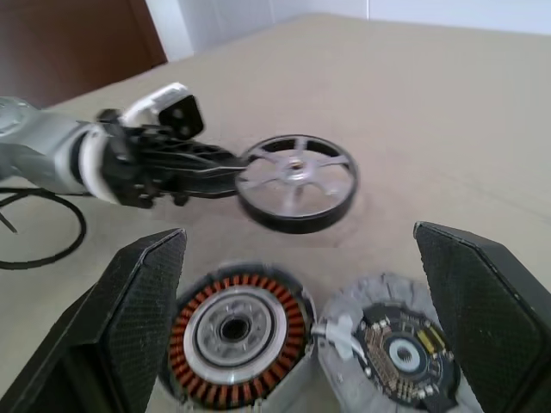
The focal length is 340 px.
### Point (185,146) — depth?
22.6 centimetres.

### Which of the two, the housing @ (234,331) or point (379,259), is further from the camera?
Point (379,259).

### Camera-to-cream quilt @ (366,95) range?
No cream quilt in this image.

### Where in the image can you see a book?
Not in view.

